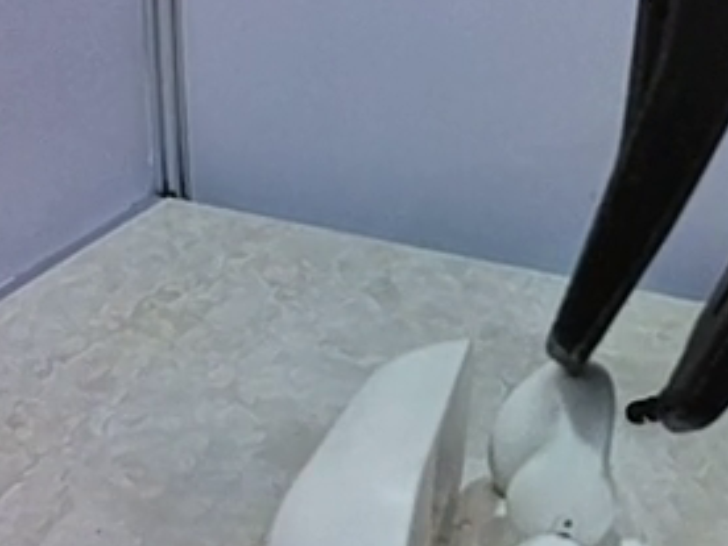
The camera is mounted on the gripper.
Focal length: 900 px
Guess how far the surface at (710, 267) is from the lens.
Answer: 0.806 m.
I want to know how far the surface at (513, 273) is from the camera.
Answer: 0.815 m.
If I'm looking through this camera, how far away is the surface at (586, 257)?
Answer: 0.095 m.
